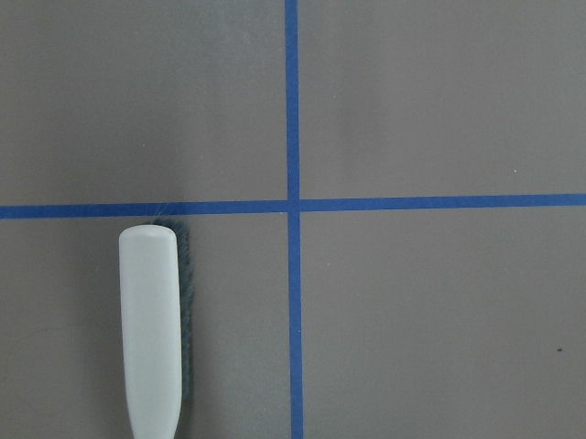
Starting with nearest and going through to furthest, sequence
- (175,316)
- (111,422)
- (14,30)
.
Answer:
(175,316) < (14,30) < (111,422)

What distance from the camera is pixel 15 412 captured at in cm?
33.3

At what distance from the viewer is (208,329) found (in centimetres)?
34.1

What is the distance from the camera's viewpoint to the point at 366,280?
0.348 m

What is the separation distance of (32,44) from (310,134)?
8.70 inches

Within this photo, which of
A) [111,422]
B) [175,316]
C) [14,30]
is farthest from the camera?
[111,422]

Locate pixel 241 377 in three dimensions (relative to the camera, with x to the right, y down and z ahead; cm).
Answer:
(-4.3, 13.0, 34.5)

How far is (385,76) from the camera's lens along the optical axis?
338 mm

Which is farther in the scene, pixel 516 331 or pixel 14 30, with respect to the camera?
pixel 516 331

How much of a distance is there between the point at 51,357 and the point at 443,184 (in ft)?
1.125

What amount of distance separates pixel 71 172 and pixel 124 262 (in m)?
0.098

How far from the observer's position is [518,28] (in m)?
0.344

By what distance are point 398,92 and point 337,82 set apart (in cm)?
5.0

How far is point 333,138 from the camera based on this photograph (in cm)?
33.8

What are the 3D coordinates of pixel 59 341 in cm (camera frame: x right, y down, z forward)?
(-18.5, 9.7, 33.3)

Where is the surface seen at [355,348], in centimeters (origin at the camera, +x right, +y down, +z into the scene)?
(5.1, 10.8, 35.0)

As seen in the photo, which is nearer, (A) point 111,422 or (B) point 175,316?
(B) point 175,316

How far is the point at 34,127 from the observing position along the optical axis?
321 millimetres

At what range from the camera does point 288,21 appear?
1.083ft

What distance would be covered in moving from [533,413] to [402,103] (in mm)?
290

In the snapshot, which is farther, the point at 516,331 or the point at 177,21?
the point at 516,331

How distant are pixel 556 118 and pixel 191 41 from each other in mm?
302

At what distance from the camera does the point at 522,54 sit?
1.134 ft
